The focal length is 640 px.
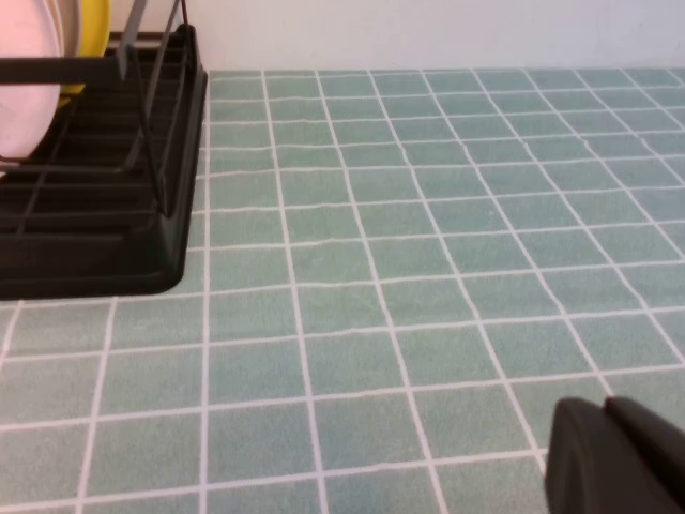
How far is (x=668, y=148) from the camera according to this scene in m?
0.467

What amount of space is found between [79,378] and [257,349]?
8.0 cm

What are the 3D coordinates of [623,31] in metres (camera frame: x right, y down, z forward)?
(0.241, -0.195, 0.544)

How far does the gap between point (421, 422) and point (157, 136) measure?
0.778 ft

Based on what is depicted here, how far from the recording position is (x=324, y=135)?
46.0cm

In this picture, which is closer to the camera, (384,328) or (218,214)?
(384,328)

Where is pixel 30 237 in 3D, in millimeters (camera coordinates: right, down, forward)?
(-150, -14, 322)

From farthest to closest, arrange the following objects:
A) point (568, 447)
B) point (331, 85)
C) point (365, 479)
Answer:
point (331, 85)
point (365, 479)
point (568, 447)

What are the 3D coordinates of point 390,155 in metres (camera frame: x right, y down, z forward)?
(0.038, -0.075, 0.443)

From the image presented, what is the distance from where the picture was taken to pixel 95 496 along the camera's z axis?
0.252 metres

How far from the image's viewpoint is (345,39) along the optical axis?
20.51 inches

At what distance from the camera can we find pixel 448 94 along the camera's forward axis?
1.681 ft

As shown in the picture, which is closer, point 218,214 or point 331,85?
point 218,214

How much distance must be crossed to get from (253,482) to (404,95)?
34.3cm

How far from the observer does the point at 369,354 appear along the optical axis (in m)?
0.311

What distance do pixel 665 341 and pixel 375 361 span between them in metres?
0.148

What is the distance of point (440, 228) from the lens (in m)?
0.387

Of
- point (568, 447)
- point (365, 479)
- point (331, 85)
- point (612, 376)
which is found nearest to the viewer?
point (568, 447)

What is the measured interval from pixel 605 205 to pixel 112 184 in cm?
29.8

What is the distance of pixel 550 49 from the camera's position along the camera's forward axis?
547 millimetres

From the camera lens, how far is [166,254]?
0.334 metres

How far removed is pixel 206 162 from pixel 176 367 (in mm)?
172
